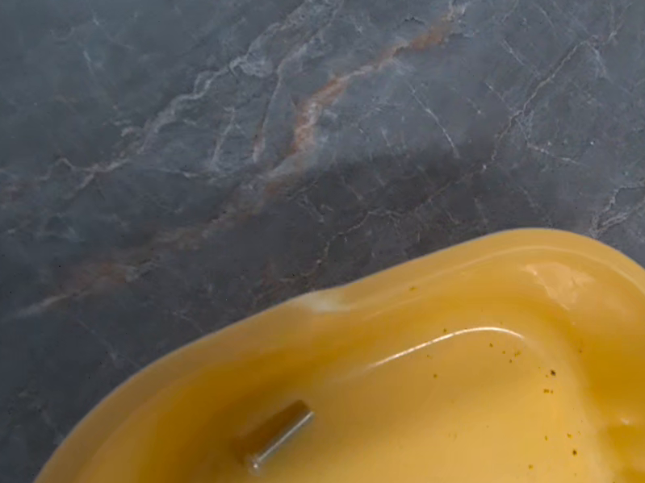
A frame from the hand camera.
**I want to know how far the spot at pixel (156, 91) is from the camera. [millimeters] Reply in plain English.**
The camera is separated from the spot at pixel (156, 91) by 212 mm.

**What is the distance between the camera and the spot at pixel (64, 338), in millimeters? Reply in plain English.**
The distance between the lens and the spot at pixel (64, 338) is 195 mm.

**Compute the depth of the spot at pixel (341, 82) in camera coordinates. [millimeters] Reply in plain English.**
The z-distance from the camera to the spot at pixel (341, 82) is 213 mm.

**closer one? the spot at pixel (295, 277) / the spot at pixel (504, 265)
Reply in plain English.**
Weighing the spot at pixel (295, 277) against the spot at pixel (504, 265) for camera distance, the nearer is the spot at pixel (504, 265).

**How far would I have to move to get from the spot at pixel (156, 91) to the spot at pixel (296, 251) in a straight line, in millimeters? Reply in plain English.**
Measured in 3D, the distance from the spot at pixel (156, 91) to the spot at pixel (296, 251) is 69 mm.

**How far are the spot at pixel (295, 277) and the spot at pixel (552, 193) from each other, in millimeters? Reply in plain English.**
The distance of the spot at pixel (295, 277) from the spot at pixel (552, 193) is about 103 mm.

